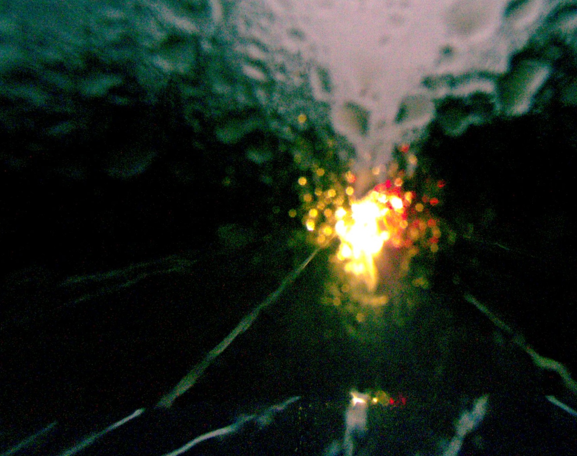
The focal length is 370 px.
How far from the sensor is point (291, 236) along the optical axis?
22.5 metres

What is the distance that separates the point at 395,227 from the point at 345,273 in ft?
125

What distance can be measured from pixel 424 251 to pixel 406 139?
5186 centimetres

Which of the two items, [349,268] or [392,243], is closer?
[349,268]

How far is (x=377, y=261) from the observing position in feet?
35.1

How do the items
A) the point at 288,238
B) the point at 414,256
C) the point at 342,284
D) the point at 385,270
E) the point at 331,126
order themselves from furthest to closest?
the point at 331,126 > the point at 288,238 > the point at 414,256 > the point at 385,270 > the point at 342,284

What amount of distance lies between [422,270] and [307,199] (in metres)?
51.8

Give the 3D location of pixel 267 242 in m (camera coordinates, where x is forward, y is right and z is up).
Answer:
(19.92, -1.05, -0.76)

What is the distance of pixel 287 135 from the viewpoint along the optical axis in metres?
33.6

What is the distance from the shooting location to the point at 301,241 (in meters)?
19.3

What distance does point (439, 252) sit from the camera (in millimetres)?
11919

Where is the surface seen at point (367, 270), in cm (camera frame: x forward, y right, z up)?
(928, 197, -108)

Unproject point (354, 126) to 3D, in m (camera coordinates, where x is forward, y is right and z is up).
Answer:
(77.12, 13.69, 21.57)

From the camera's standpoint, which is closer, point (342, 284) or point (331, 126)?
point (342, 284)

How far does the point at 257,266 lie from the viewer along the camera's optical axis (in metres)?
12.0

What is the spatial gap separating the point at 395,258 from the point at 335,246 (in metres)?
4.43

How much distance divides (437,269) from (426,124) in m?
64.3

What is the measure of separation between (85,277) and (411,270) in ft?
30.7

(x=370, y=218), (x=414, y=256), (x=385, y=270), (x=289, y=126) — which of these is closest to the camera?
(x=385, y=270)

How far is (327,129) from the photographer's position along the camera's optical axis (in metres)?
44.6

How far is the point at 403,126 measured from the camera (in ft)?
219

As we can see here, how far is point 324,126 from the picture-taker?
44.4 m

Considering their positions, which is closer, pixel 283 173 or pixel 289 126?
pixel 289 126
